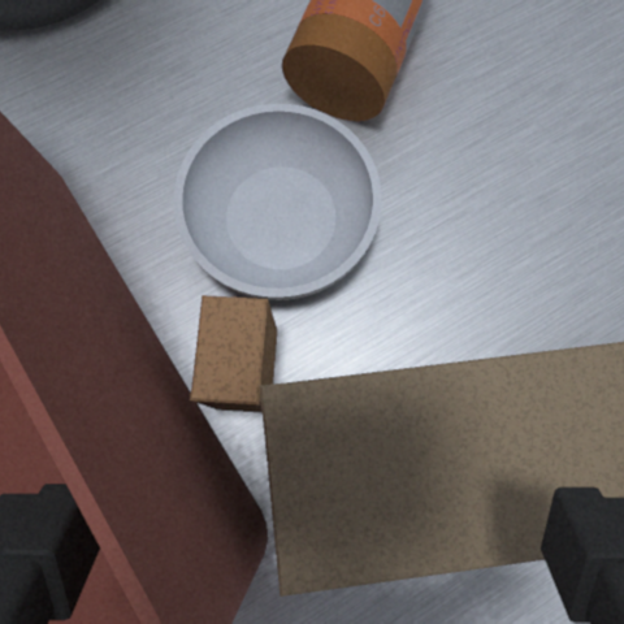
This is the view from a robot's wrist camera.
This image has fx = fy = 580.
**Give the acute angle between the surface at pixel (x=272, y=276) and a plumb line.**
56 deg.

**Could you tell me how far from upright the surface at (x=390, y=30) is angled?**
45 deg.

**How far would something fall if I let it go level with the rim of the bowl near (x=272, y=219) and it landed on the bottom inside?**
0.021 m.

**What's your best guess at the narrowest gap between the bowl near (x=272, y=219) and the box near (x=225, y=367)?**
0.008 m.

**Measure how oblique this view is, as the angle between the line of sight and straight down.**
13 deg.

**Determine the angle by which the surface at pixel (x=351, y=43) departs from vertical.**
77 deg.

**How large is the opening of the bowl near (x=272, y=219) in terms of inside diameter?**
0.074 m.

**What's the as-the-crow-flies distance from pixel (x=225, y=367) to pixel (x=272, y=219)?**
0.086 m.

